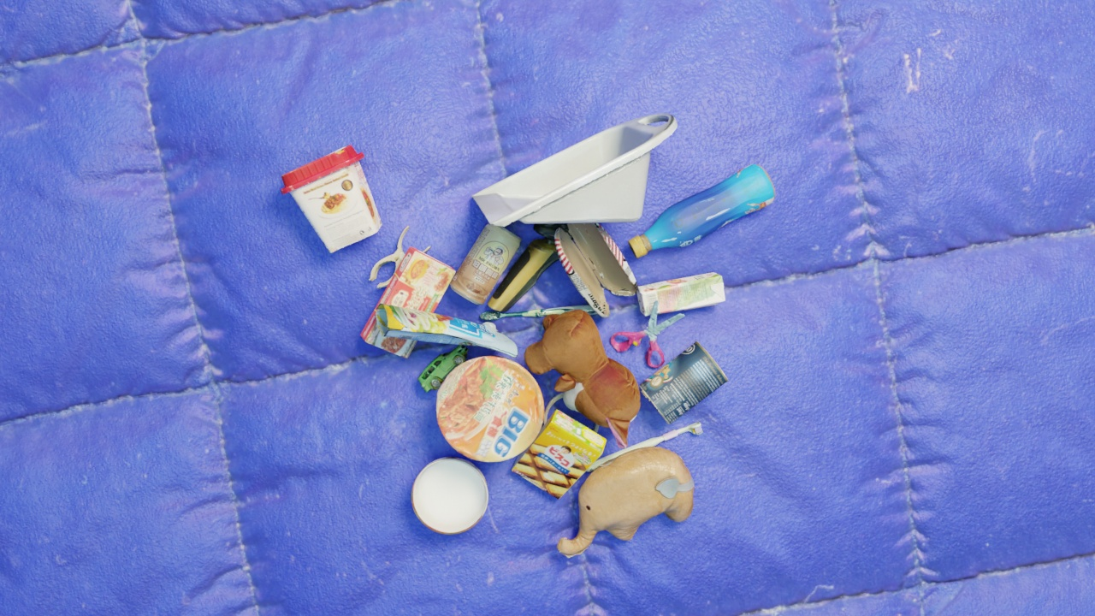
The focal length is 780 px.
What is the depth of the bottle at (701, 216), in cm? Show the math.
Edge pixels: (632, 249), (771, 180)
True size ≈ 22.6 cm
Apparent size = √((771 - 632)² + (249 - 180)²) = 155 px
Depth = focal length · true size / apparent size = 780 · 22.6 / 155 = 113.7 cm
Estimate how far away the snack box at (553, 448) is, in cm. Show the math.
Edge pixels: (584, 425), (537, 487)
True size ≈ 11.4 cm
Apparent size = √((584 - 537)² + (487 - 425)²) = 78 px
Depth = focal length · true size / apparent size = 780 · 11.4 / 78 = 114.0 cm
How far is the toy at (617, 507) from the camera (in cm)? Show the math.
Edge pixels: (558, 542), (693, 494)
True size ≈ 21.4 cm
Apparent size = √((693 - 558)² + (542 - 494)²) = 143 px
Depth = focal length · true size / apparent size = 780 · 21.4 / 143 = 116.7 cm
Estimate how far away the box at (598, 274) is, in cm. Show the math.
Edge pixels: (556, 230), (609, 314)
True size ≈ 14.2 cm
Apparent size = √((609 - 556)² + (314 - 230)²) = 99 px
Depth = focal length · true size / apparent size = 780 · 14.2 / 99 = 111.9 cm
